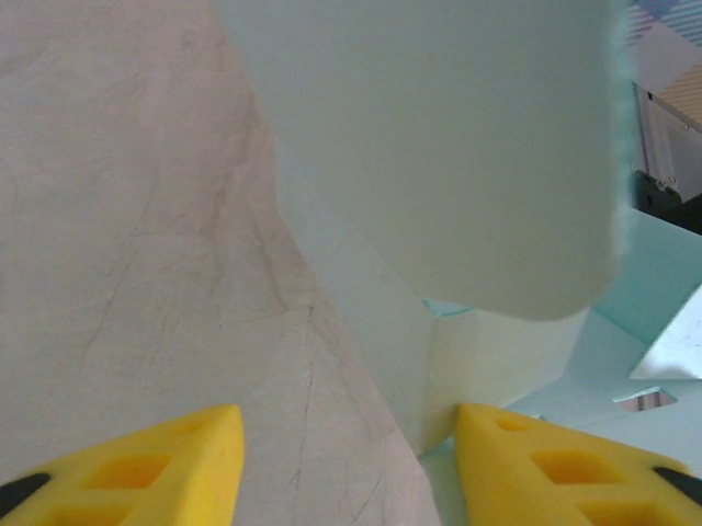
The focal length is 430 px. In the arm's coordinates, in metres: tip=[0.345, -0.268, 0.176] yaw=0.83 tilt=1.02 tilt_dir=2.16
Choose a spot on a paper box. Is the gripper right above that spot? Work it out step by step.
Paper box: pixel (472, 362)
Where the gripper would land: (240, 475)
Error right in the image ~ 0.020 m
Error up in the image ~ 0.011 m
Image right, in the arm's axes = (cos(yaw), sin(yaw)) = (cos(0.83), sin(0.83)) = (0.675, 0.738)
Image up, in the arm's axes = (-sin(yaw), cos(yaw)) = (-0.738, 0.675)
Move = error right * image right + error up * image up = 0.020 * (0.675, 0.738) + 0.011 * (-0.738, 0.675) = (0.005, 0.022) m
Target = tip + move = (0.345, -0.268) + (0.005, 0.022) = (0.350, -0.246) m
Distance to move = sqrt(0.005**2 + 0.022**2) = 0.023 m
Lined up (within 0.02 m)? 0.023 >= 0.02, so no
